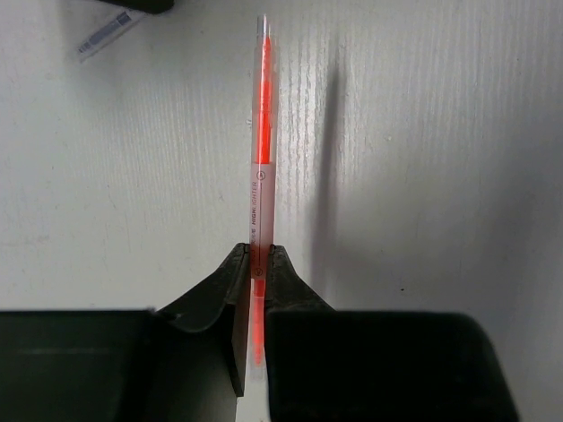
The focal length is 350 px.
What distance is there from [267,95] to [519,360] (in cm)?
17.7

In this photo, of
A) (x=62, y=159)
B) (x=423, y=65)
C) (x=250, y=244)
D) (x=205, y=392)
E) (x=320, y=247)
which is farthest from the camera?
(x=62, y=159)

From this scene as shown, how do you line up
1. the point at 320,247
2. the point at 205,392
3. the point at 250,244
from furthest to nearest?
the point at 320,247, the point at 250,244, the point at 205,392

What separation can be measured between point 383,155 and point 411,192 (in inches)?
0.91

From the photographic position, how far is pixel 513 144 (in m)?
0.16

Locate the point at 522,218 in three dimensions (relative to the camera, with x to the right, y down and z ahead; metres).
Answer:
(0.111, 0.003, 0.163)

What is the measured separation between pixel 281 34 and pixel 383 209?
4.07 inches

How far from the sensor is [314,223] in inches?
7.68

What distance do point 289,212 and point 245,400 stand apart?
137mm

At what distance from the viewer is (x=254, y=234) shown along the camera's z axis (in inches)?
5.47

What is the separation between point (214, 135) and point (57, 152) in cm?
12.6

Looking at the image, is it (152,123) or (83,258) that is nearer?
(152,123)

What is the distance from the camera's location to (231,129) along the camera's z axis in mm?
199

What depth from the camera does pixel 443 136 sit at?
0.17 metres

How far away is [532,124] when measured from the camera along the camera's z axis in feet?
0.51

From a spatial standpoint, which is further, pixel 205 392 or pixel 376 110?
pixel 376 110

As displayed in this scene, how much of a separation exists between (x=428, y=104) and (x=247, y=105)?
9.2 cm

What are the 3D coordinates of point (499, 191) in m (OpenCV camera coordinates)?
(0.101, -0.009, 0.164)

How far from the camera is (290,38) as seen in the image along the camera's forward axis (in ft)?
0.59

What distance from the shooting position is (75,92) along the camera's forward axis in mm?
228

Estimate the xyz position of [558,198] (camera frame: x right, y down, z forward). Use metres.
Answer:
(0.123, -0.006, 0.157)

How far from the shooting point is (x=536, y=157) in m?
0.16

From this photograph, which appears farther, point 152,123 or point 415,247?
point 152,123
